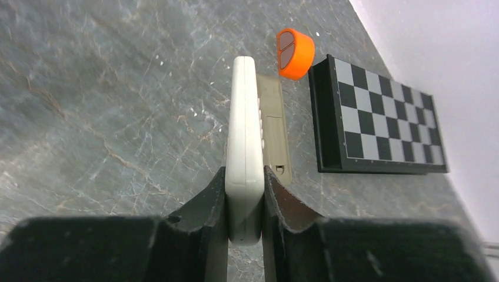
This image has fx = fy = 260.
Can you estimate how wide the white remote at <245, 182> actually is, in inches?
Around 0.6 in across.

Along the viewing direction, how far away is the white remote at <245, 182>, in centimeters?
It's 10.2 cm away.

